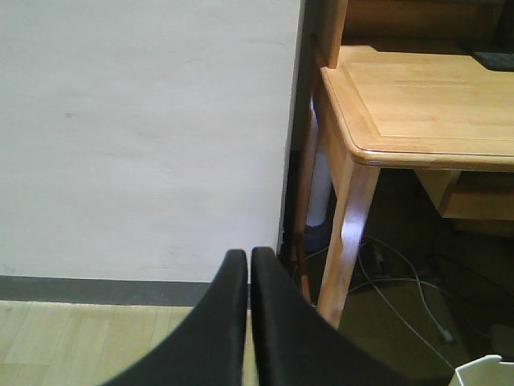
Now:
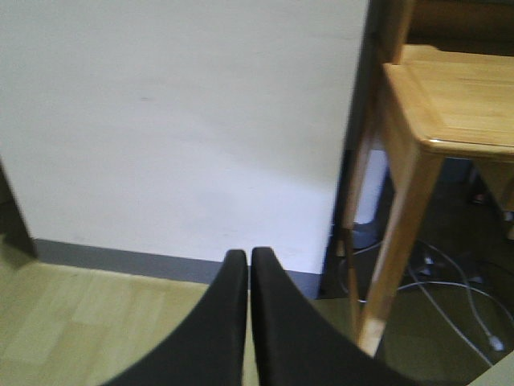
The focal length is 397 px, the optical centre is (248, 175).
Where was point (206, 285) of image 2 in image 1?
[155, 306]
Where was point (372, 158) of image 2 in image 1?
[318, 160]
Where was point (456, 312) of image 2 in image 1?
[409, 308]
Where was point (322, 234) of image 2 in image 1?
[272, 244]
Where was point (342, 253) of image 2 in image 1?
[296, 258]
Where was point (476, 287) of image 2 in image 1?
[426, 280]
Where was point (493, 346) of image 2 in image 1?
[444, 338]
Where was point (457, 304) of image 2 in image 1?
[409, 300]
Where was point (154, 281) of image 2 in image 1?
[98, 307]
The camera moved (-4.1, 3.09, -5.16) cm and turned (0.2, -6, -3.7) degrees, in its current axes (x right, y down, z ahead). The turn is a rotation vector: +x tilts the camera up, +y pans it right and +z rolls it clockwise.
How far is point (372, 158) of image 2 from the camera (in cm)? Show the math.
In image 1: (318, 160)
Lens distortion: small
Corrected for the turn = (318, 160) rotated by (-0.2, 6, 3.7) degrees = (363, 167)
Shift in x = 363 - 372 = -9 px, too small to triangulate
Depth by eye ~ 122.6 cm
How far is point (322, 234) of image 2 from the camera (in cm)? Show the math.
In image 1: (272, 244)
Lens distortion: small
Corrected for the turn = (272, 244) rotated by (-0.2, 6, 3.7) degrees = (310, 249)
Shift in y = 249 - 234 = 15 px
Pixels from centre = 249 - 175 = 74 px
Depth = (focal length * move down - pixels from centre * move ahead) / shift = (397 * 3.09 - 74 * (-5.16)) / 15 = (1226.73 - (-381.84)) / 15 = 1608.57 / 15 = 107.2 cm
